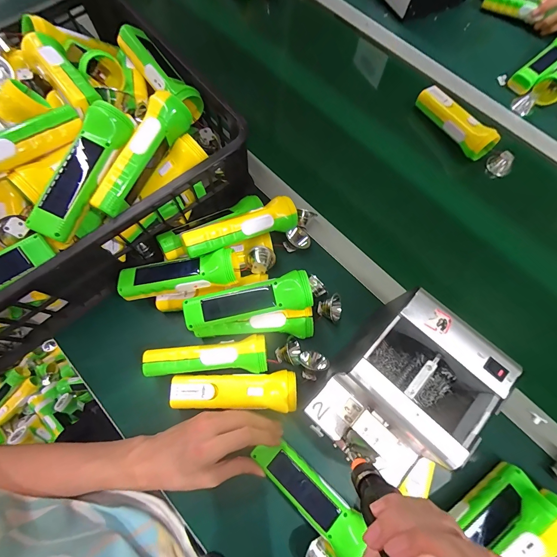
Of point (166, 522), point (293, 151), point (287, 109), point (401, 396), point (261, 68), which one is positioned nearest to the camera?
point (401, 396)

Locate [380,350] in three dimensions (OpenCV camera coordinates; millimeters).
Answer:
(132, 93, 388)

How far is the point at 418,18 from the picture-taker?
67.3 centimetres

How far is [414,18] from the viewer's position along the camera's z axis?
67.0 centimetres

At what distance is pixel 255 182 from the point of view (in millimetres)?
509

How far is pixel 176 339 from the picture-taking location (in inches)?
17.53

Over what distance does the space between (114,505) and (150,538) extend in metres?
0.060

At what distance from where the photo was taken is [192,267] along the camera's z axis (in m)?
0.400

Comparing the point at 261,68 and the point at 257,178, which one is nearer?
the point at 257,178

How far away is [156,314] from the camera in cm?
45.5

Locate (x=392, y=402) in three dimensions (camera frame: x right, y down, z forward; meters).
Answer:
(0.107, 0.117, 0.283)

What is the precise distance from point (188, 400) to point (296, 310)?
0.181 metres

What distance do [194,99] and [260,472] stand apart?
50.7 cm

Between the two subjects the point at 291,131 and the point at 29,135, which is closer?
the point at 29,135

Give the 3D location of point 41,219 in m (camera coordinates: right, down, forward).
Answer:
(-0.256, -0.064, 0.312)

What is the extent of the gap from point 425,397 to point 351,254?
228 mm

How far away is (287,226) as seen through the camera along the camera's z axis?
0.438 metres

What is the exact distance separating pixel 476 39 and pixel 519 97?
184 millimetres

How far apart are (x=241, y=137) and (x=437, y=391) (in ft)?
1.297

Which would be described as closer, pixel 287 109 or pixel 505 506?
pixel 505 506

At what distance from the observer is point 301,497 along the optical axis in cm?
34.9

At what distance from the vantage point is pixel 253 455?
1.203ft

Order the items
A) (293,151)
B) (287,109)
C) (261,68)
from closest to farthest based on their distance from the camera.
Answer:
(261,68) < (287,109) < (293,151)
